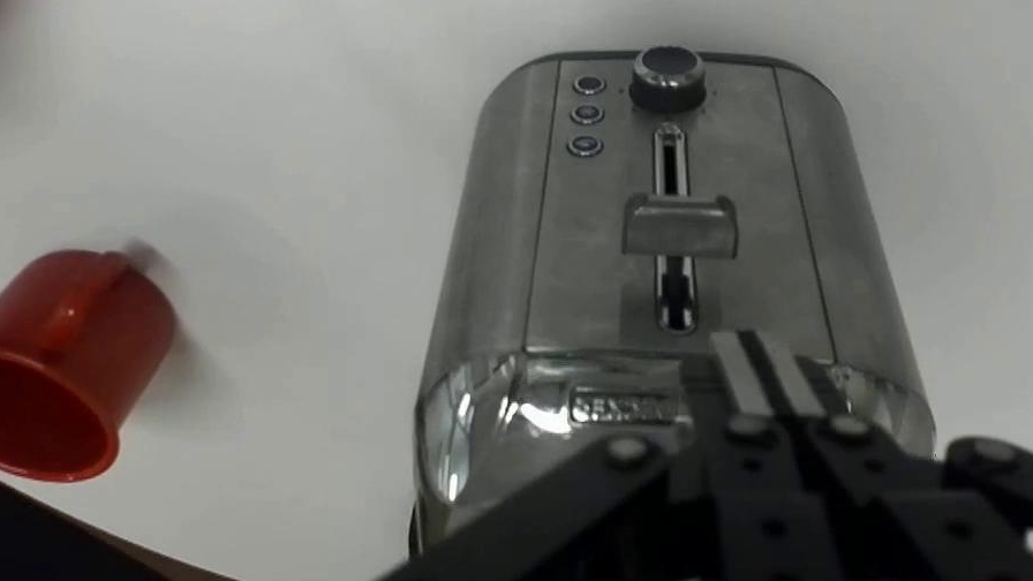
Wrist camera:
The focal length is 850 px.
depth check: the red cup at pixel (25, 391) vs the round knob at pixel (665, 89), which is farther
the red cup

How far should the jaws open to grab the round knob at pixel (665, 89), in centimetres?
2.3 centimetres

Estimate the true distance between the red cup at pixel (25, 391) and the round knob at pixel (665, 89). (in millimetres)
365 millimetres

